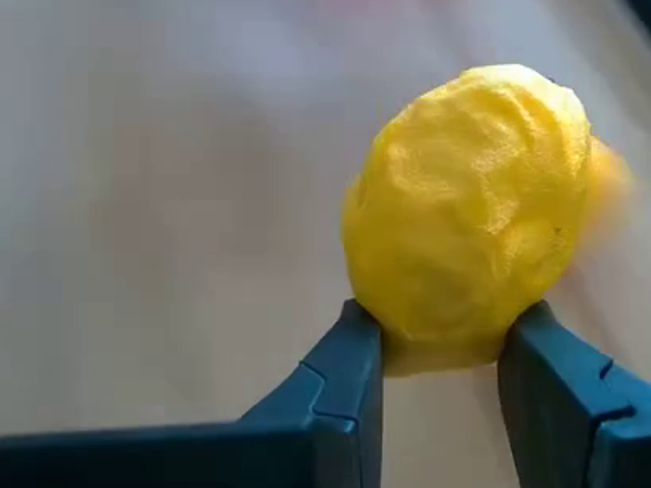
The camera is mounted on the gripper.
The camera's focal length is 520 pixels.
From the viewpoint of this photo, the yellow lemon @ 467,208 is 85 millimeters away.
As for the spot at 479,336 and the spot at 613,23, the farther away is the spot at 613,23.
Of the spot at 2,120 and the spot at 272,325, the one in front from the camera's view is the spot at 272,325.
